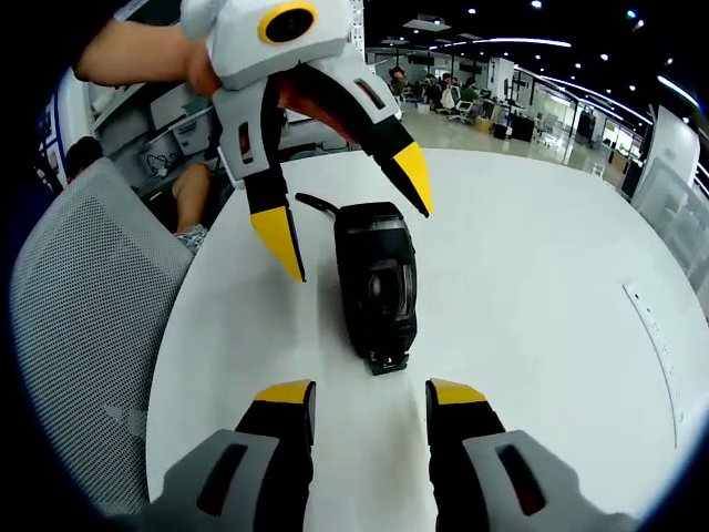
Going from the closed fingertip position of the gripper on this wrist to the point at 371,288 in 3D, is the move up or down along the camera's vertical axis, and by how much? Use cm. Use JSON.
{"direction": "up", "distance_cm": 5.3}

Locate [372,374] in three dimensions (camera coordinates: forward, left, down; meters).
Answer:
(0.146, -0.006, 0.068)

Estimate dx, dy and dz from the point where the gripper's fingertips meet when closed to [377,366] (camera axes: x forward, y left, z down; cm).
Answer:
(1.4, -0.5, -0.2)

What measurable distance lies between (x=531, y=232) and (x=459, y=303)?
16.8 centimetres

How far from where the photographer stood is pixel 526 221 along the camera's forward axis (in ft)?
0.85

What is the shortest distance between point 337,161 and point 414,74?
20.283ft

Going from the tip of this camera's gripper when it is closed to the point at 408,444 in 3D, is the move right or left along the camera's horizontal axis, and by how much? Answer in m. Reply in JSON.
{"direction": "right", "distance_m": 0.023}

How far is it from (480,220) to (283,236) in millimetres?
237

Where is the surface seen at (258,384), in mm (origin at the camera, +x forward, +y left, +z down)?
(142, 74, 80)

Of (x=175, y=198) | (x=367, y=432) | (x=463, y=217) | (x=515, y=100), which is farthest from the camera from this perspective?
(x=515, y=100)

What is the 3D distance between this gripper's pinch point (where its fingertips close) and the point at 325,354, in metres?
0.05

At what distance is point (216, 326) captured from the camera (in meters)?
0.18

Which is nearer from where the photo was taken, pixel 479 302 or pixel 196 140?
pixel 479 302

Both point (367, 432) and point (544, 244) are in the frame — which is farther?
point (544, 244)

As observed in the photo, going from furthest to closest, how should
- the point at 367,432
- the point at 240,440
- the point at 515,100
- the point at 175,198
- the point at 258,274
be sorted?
the point at 515,100
the point at 175,198
the point at 258,274
the point at 367,432
the point at 240,440

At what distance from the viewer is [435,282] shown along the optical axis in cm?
19.9

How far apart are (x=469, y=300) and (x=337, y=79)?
0.18 meters

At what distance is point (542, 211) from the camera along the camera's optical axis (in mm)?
279

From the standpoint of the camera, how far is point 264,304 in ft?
0.63

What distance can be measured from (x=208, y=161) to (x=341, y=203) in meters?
0.94

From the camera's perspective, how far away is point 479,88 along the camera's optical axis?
3569 millimetres

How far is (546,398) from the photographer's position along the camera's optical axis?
0.375 ft

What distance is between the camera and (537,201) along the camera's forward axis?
30.0cm

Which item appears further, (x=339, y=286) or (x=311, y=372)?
(x=339, y=286)

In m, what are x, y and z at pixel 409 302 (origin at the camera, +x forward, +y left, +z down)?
(0.128, -0.026, 0.017)

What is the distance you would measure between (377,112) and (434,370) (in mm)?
162

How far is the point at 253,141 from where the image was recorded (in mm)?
104
